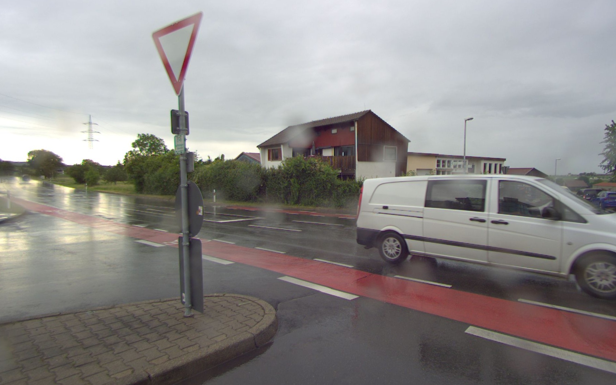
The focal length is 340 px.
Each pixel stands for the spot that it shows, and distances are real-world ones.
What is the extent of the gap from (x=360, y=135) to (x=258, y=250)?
2583 cm

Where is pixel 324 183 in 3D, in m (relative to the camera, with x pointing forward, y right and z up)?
(24.35, 1.20, 0.65)

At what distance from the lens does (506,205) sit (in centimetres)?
589

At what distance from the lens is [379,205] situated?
7.49 m

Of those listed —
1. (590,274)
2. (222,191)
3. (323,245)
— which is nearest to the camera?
(590,274)

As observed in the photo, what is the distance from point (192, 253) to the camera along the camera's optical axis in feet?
25.4

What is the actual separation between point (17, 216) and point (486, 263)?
1815 centimetres

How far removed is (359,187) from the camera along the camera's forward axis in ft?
25.9

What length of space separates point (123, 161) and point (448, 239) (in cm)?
4670

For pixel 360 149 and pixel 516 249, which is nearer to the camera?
pixel 516 249

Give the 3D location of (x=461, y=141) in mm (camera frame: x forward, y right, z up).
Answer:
(23567, 10605, 3337)

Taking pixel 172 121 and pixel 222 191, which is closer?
pixel 172 121

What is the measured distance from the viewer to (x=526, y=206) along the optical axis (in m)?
5.77

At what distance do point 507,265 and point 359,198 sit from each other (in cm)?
319

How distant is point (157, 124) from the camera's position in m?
3.46

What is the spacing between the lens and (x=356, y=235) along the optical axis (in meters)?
7.89

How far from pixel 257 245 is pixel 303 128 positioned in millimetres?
30417

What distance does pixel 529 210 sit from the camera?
574 centimetres

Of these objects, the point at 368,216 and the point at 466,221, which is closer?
the point at 466,221

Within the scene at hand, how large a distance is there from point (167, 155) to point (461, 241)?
4023cm

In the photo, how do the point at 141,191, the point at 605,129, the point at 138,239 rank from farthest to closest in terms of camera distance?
1. the point at 605,129
2. the point at 141,191
3. the point at 138,239

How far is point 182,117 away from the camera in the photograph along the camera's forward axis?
3.60m

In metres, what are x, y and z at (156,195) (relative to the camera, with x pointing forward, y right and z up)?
(36.94, -16.47, -0.27)
